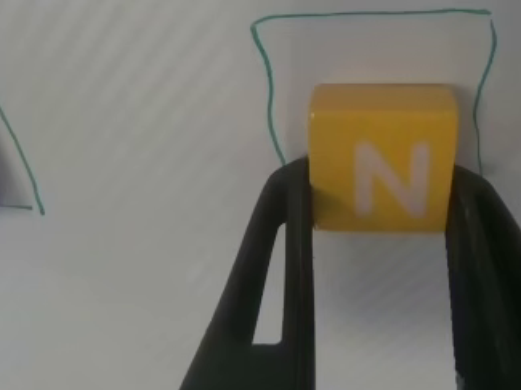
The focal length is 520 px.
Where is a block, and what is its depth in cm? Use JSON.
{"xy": [380, 125], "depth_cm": 10.7}
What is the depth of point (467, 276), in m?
0.10
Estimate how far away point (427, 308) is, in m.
0.15
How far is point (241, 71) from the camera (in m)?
0.11
